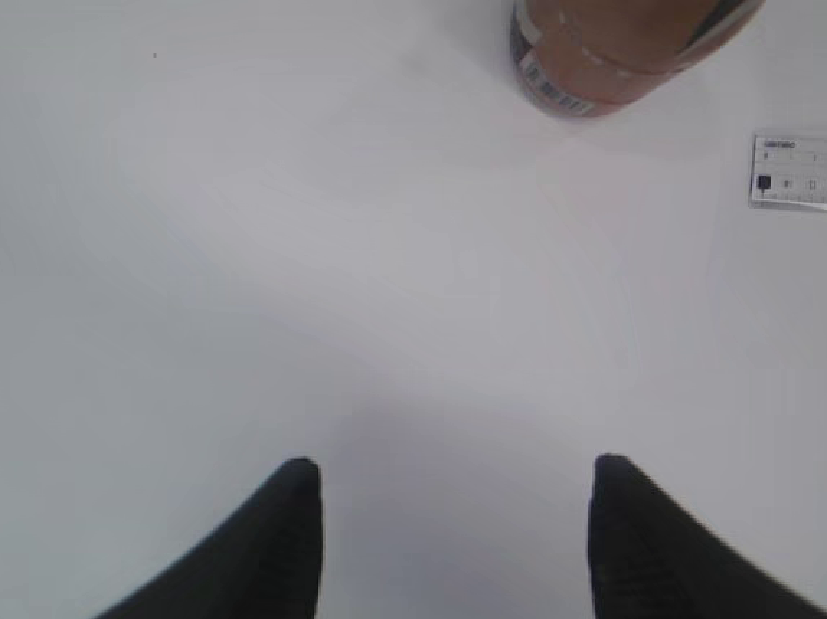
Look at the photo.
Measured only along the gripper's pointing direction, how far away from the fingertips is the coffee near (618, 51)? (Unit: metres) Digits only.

0.109

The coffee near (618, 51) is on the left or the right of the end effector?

right

